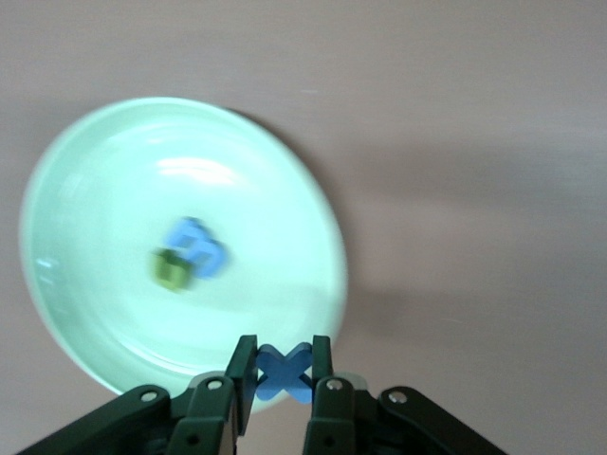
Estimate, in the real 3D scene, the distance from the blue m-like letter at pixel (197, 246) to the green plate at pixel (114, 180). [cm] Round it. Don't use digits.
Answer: Seven centimetres.
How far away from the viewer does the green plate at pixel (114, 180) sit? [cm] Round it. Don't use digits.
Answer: Twenty-three centimetres.
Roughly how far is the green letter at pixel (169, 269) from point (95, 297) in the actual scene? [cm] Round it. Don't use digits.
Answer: Six centimetres.
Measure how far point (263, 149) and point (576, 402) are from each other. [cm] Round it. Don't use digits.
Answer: Twenty-four centimetres.
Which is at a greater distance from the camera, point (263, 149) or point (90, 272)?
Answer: Point (90, 272).
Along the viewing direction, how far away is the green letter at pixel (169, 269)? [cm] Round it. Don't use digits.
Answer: Twenty-three centimetres.
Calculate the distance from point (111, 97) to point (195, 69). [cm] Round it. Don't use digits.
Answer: Six centimetres.
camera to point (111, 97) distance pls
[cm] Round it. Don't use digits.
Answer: Twenty-three centimetres.
